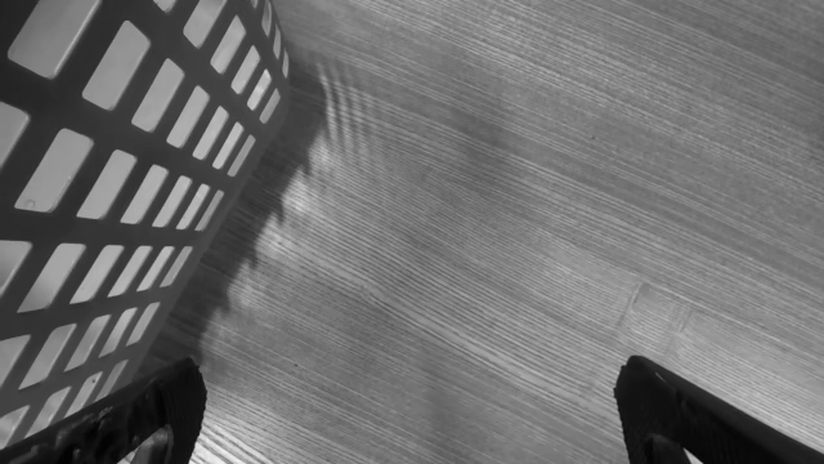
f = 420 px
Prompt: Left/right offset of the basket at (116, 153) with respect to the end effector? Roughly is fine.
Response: 0.10 m left.

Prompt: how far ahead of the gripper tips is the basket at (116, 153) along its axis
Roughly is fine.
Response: Approx. 0.07 m.

